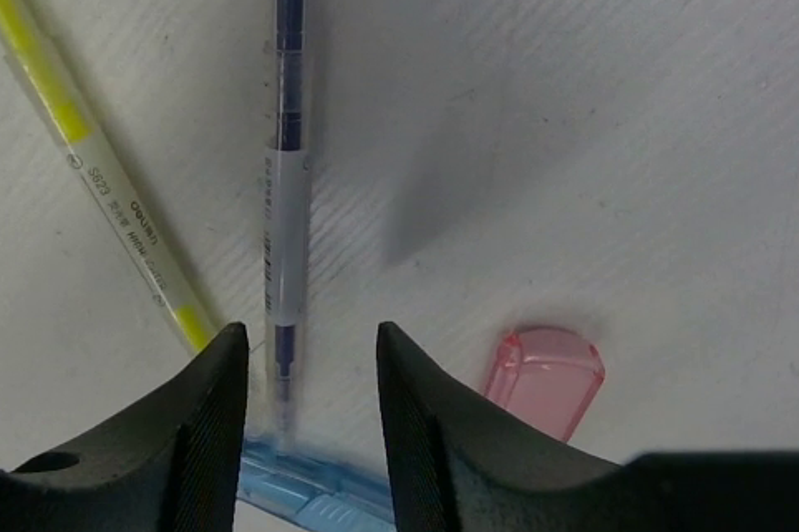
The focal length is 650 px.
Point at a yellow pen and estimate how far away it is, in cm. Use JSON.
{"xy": [35, 63], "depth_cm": 13.3}
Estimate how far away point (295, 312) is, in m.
0.167
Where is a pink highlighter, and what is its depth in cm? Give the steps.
Pixel: (547, 372)
Edge pixels: (497, 347), (590, 401)
Size in the image = sqrt((590 - 497)**2 + (401 - 347)**2) = 108 px
True size ~ 2.8 cm
Distance = focal length * true size / size in the image = 650 * 2.8 / 108 = 16.9 cm
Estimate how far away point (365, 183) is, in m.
0.150
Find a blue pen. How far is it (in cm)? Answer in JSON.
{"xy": [285, 212], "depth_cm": 15.2}
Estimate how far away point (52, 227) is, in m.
0.162
